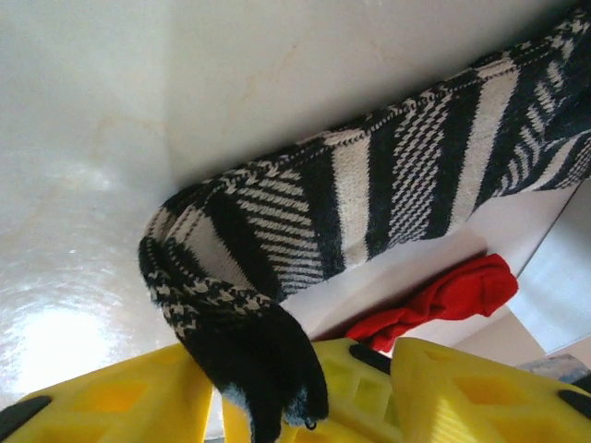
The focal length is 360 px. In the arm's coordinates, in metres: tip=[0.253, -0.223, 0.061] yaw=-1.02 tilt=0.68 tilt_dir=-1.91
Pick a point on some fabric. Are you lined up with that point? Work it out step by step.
Fabric: pixel (257, 233)
Spot straight below the gripper: (251, 257)
Gap right in the image ≈ 0.004 m
Gap up in the image ≈ 0.010 m
Image right, in the arm's axes = (cos(yaw), sin(yaw)) = (cos(-1.02), sin(-1.02)) = (0.523, -0.852)
Image up, in the arm's axes = (-sin(yaw), cos(yaw)) = (0.852, 0.523)
Move = gap right · image right + gap up · image up = 0.004 · (0.523, -0.852) + 0.010 · (0.852, 0.523) = (0.011, 0.002) m
Target = tip + move = (0.253, -0.223) + (0.011, 0.002) = (0.264, -0.221) m
Distance to move = √(0.011² + 0.002²) = 0.011 m
Lined up (within 0.02 m)? 0.011 < 0.02, so yes
